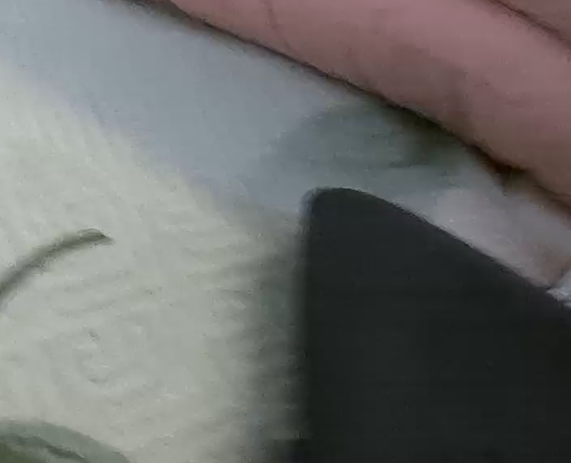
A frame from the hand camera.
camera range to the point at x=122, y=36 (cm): 27.7
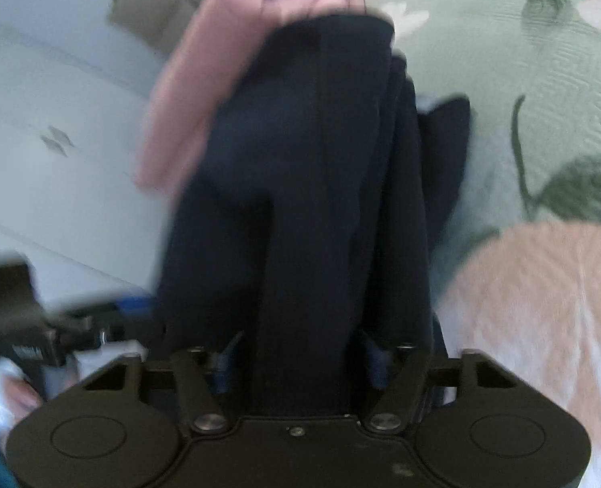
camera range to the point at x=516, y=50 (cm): 16.1
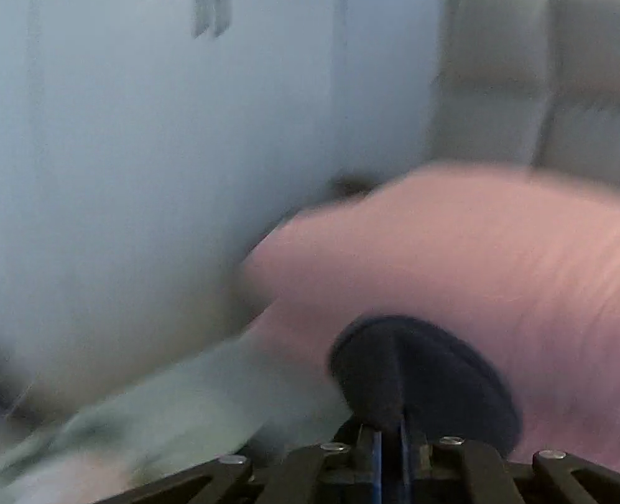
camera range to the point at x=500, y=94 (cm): 90.4
